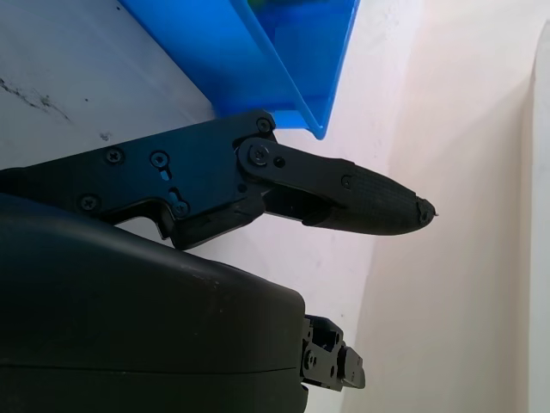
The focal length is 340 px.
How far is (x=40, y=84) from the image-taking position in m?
0.150

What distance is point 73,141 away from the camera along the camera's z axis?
16.2 centimetres

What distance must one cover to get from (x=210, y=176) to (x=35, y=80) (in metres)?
0.121

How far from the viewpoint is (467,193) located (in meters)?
0.567

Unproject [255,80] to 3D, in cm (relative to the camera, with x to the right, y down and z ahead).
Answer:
(-1.6, -7.7, 20.5)

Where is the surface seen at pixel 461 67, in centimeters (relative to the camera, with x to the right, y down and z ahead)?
(34.7, -27.1, 64.9)

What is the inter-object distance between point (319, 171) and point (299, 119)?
144 millimetres

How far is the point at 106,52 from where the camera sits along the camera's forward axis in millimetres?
176

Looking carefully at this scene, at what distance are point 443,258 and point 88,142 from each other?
20.97 inches

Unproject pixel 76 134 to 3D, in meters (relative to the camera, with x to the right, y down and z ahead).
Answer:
(-0.100, -0.035, 0.163)

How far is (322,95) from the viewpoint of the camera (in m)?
0.254

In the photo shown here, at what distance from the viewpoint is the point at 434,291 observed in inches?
20.99

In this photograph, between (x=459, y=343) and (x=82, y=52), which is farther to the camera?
(x=459, y=343)

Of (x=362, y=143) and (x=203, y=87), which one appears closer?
(x=203, y=87)

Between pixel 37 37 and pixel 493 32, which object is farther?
pixel 493 32

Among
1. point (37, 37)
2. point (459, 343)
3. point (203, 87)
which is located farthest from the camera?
point (459, 343)

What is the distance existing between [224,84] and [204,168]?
0.156 m

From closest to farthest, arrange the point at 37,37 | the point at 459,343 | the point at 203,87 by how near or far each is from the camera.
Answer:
the point at 37,37
the point at 203,87
the point at 459,343

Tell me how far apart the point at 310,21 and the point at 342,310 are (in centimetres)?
37.6

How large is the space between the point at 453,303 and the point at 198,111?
478mm

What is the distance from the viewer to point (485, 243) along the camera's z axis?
52.8 cm

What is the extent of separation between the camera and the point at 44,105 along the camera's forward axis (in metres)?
0.151

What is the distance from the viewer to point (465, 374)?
0.480 metres
